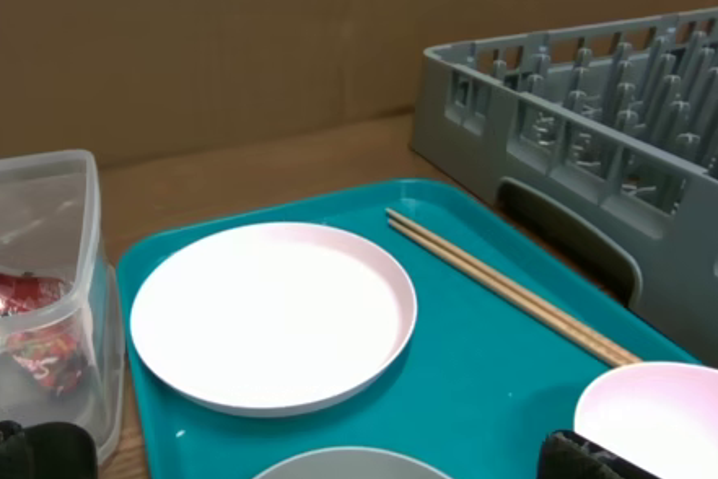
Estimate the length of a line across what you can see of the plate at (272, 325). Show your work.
Actual size: about 18.2 cm
Opposite edges: (131, 320), (414, 320)
Apparent size = 414 - 131 = 283 px
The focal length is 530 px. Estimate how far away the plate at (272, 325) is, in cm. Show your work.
Depth = focal length * actual size / apparent size = 530 * 18.2 / 283 = 34.1 cm
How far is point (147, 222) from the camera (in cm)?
49.0
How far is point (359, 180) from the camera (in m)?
0.54
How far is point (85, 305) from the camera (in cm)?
23.5
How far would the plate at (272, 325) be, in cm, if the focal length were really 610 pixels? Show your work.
Depth = focal length * actual size / apparent size = 610 * 18.2 / 283 = 39.2 cm
